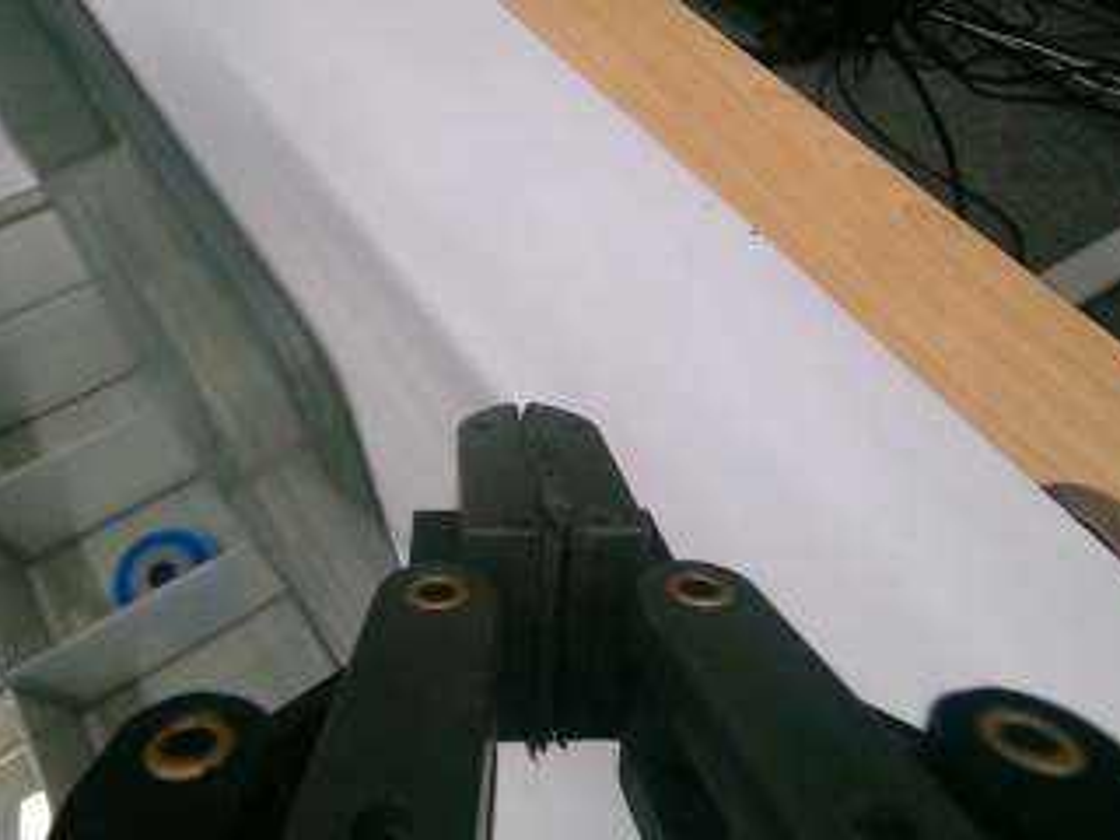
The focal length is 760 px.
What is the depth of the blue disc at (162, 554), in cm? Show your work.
Actual size ≈ 2.5 cm
Edges: (113, 581), (196, 537)
Size in the image = sqrt((196 - 113)^2 + (581 - 537)^2) = 94 px
Distance = focal length * actual size / size in the image = 760 * 2.5 / 94 = 20.2 cm
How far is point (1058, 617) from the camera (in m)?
0.219
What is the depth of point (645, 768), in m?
0.073
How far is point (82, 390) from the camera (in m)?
0.248
